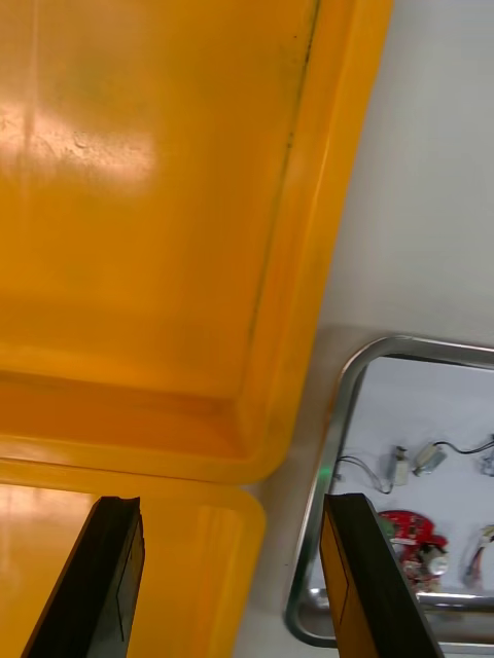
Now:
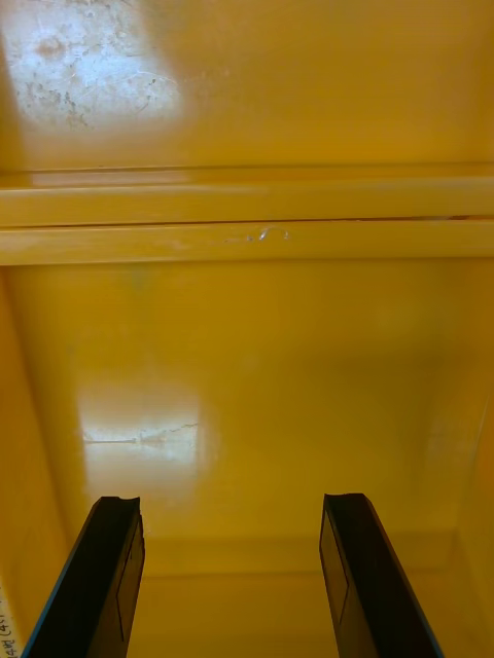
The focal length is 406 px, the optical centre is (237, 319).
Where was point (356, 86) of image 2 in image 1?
[91, 331]
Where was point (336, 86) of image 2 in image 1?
[74, 328]
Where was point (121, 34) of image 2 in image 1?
out of view
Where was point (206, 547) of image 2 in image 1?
out of view
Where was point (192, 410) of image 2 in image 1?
out of view
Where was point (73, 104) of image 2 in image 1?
out of view
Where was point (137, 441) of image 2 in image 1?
out of view
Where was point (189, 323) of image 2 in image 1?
out of view
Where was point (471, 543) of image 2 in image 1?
out of view
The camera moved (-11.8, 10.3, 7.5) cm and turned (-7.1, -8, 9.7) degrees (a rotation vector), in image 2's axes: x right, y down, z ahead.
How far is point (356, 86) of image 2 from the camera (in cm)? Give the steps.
Match in image 1: (91, 331)
Lens distortion: small
Corrected for the turn = (91, 331) rotated by (7.1, 8, -9.7) degrees = (152, 300)
Shift in y = 300 − 86 = 214 px
Pixels from centre = 300 − 319 = -19 px
Depth = (focal length × move down − pixels from centre × move ahead) / shift = (406 × 10.3 − (-19) × 7.5) / 214 = (4181.8 − (-142.5)) / 214 = 4324.3 / 214 = 20.2 cm
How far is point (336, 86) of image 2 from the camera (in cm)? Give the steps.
Match in image 1: (74, 328)
Lens distortion: small
Corrected for the turn = (74, 328) rotated by (7.1, 8, -9.7) degrees = (136, 300)
Shift in y = 300 − 86 = 214 px
Pixels from centre = 300 − 319 = -19 px
Depth = (focal length × move down − pixels from centre × move ahead) / shift = (406 × 10.3 − (-19) × 7.5) / 214 = (4181.8 − (-142.5)) / 214 = 4324.3 / 214 = 20.2 cm
